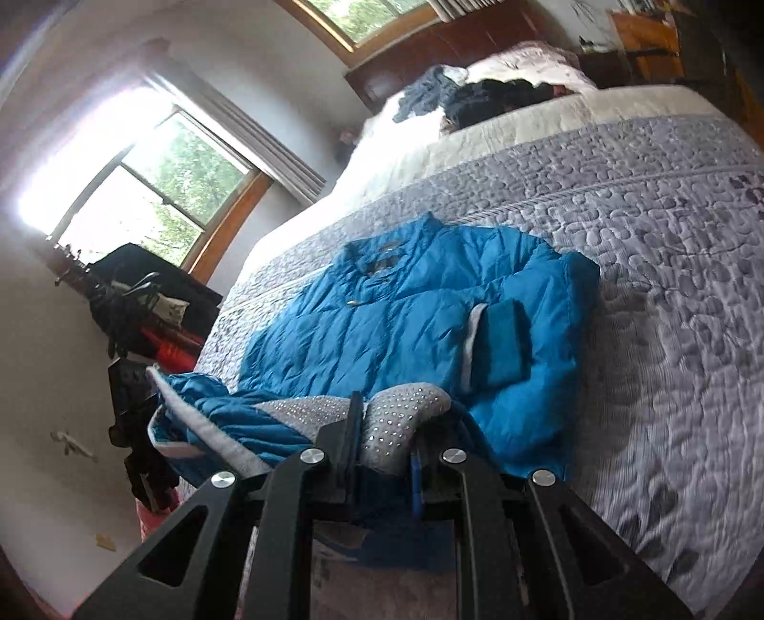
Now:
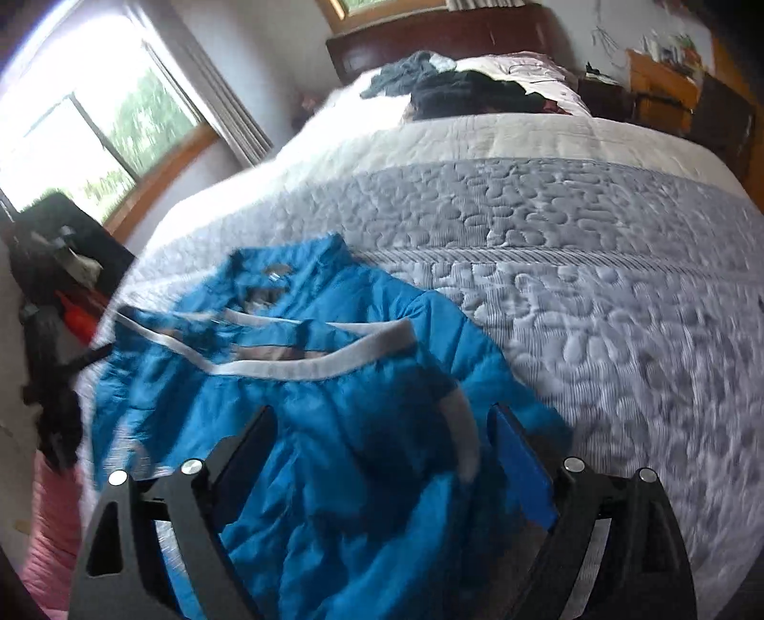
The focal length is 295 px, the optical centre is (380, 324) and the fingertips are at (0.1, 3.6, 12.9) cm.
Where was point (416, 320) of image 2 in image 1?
[494, 240]
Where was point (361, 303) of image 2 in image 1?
[458, 242]
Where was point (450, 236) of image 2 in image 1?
[503, 198]
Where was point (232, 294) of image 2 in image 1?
[355, 270]
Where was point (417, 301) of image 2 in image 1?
[492, 231]
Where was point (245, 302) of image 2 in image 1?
[368, 273]
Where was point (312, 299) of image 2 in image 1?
[424, 250]
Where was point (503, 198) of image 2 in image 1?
[529, 168]
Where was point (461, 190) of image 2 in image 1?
[502, 170]
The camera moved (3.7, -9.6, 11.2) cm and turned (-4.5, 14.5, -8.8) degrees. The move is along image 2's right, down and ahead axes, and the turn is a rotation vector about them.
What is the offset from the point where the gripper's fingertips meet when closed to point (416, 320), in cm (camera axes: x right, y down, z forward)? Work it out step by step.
Match in image 1: (494, 240)
Lens distortion: too large to triangulate
Depth by eye ≈ 18.8 cm
Right of the camera = (x - centre x) × depth / focal length = (416 - 380) × 18.8 / 295 = 2.3 cm
Down from the camera = (y - centre y) × depth / focal length = (320 - 324) × 18.8 / 295 = -0.3 cm
Offset = (right, down, depth) - fingertips = (2.3, -0.3, 18.8) - (0.1, 3.6, 12.9) = (2.2, -3.9, 5.9) cm
Is that point where the fingertips would close? no
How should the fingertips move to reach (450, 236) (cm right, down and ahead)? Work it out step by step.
Match in image 1: (503, 198)
Lens distortion: too large to triangulate
Depth by eye ≈ 24.7 cm
Right of the camera ≈ 6.2 cm
Down from the camera ≈ -7.8 cm
Offset = (right, down, depth) - fingertips = (6.2, -7.8, 24.7) - (0.1, 3.6, 12.9) = (6.1, -11.4, 11.8) cm
Is that point where the fingertips would close? no
